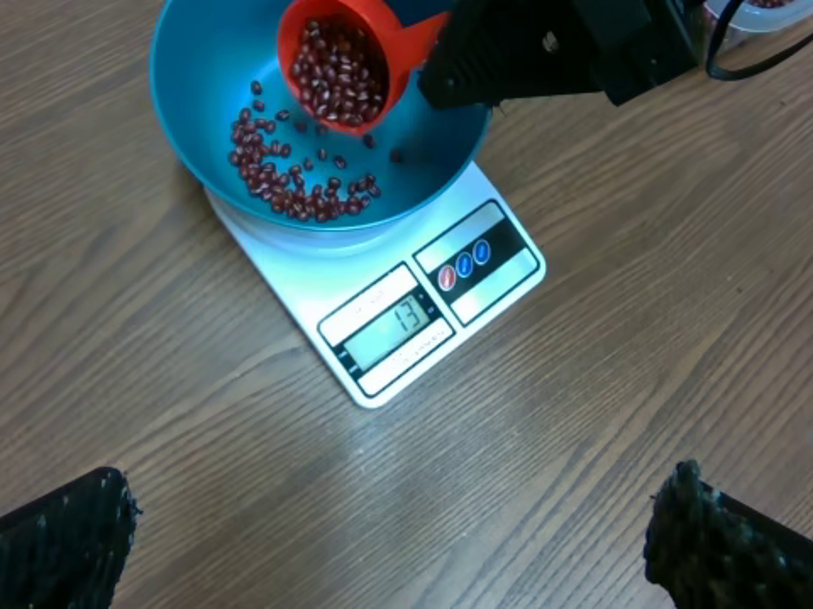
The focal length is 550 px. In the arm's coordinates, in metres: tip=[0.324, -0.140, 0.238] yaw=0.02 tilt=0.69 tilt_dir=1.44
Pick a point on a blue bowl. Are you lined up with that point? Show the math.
Blue bowl: pixel (214, 48)
Where the gripper would land if it went straight down: (346, 452)
Offset right in the picture ≈ -0.083 m
Offset up in the picture ≈ 0.213 m
Picture right, in the arm's axes = (cos(yaw), sin(yaw)) = (cos(0.02), sin(0.02)) = (1.000, 0.020)
Picture up, in the arm's axes = (-sin(yaw), cos(yaw)) = (-0.020, 1.000)
Move = offset right × picture right + offset up × picture up = -0.083 × (1.000, 0.020) + 0.213 × (-0.020, 1.000) = (-0.087, 0.211) m
Target = tip + move = (0.324, -0.140) + (-0.087, 0.211) = (0.237, 0.071) m
Length of the move = √((-0.087)² + 0.211²) = 0.228 m
Lined up (within 0.02 m)? 0.228 ≥ 0.02, so no
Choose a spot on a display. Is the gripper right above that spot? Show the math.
Display: pixel (397, 323)
Where the gripper would land if it went straight down: (346, 452)
Offset right in the picture ≈ 0.027 m
Offset up in the picture ≈ 0.075 m
Picture right, in the arm's axes = (cos(yaw), sin(yaw)) = (cos(0.02), sin(0.02)) = (1.000, 0.020)
Picture up, in the arm's axes = (-sin(yaw), cos(yaw)) = (-0.020, 1.000)
Move = offset right × picture right + offset up × picture up = 0.027 × (1.000, 0.020) + 0.075 × (-0.020, 1.000) = (0.025, 0.076) m
Target = tip + move = (0.324, -0.140) + (0.025, 0.076) = (0.349, -0.064) m
Length of the move = √(0.025² + 0.076²) = 0.080 m
Lined up (within 0.02 m)? 0.080 ≥ 0.02, so no
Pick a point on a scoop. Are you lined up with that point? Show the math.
Scoop: pixel (405, 43)
Where the gripper would land if it went straight down: (346, 452)
Offset right in the picture ≈ 0.012 m
Offset up in the picture ≈ 0.171 m
Picture right, in the arm's axes = (cos(yaw), sin(yaw)) = (cos(0.02), sin(0.02)) = (1.000, 0.020)
Picture up, in the arm's axes = (-sin(yaw), cos(yaw)) = (-0.020, 1.000)
Move = offset right × picture right + offset up × picture up = 0.012 × (1.000, 0.020) + 0.171 × (-0.020, 1.000) = (0.009, 0.171) m
Target = tip + move = (0.324, -0.140) + (0.009, 0.171) = (0.333, 0.031) m
Length of the move = √(0.009² + 0.171²) = 0.171 m
Lined up (within 0.02 m)? 0.171 ≥ 0.02, so no
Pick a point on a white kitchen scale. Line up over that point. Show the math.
White kitchen scale: pixel (390, 290)
Where the gripper would land if it went straight down: (346, 452)
Offset right in the picture ≈ 0.022 m
Offset up in the picture ≈ 0.096 m
Picture right, in the arm's axes = (cos(yaw), sin(yaw)) = (cos(0.02), sin(0.02)) = (1.000, 0.020)
Picture up, in the arm's axes = (-sin(yaw), cos(yaw)) = (-0.020, 1.000)
Move = offset right × picture right + offset up × picture up = 0.022 × (1.000, 0.020) + 0.096 × (-0.020, 1.000) = (0.020, 0.096) m
Target = tip + move = (0.324, -0.140) + (0.020, 0.096) = (0.344, -0.044) m
Length of the move = √(0.020² + 0.096²) = 0.098 m
Lined up before the move (within 0.02 m)? 0.098 ≥ 0.02, so no
